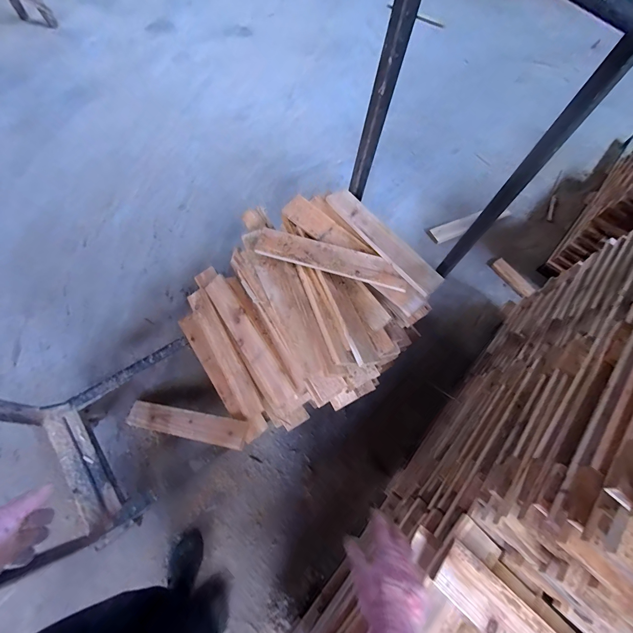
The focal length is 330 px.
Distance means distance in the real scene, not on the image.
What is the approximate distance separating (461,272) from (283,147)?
1182 mm

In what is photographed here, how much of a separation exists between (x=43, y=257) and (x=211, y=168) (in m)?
0.884

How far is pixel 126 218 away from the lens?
1577mm

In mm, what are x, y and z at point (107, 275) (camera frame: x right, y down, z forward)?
(-926, -182, 1453)

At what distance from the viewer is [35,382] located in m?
1.264

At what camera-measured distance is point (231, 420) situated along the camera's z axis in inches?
41.44

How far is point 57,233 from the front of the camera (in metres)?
1.529

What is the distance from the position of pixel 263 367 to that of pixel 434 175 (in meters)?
1.553

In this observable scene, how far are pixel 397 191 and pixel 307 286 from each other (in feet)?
3.720

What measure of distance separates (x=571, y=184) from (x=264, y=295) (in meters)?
2.112

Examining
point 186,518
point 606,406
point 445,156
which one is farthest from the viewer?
point 445,156

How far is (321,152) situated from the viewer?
1845mm

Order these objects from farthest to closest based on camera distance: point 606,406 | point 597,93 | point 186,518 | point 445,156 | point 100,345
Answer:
point 445,156 > point 100,345 > point 186,518 > point 606,406 > point 597,93

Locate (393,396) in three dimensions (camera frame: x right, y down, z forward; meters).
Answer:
(0.343, 0.357, 1.466)

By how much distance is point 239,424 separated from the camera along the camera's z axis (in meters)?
1.034

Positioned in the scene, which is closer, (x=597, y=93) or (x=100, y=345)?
(x=597, y=93)

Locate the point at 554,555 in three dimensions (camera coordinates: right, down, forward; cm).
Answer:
(37.0, 37.0, 51.0)

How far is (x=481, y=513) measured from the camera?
0.636m

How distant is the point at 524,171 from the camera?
645 mm

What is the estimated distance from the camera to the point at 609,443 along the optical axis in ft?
1.641

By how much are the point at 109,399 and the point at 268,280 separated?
81.0 cm

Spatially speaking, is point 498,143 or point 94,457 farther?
point 498,143

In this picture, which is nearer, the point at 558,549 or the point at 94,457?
the point at 558,549
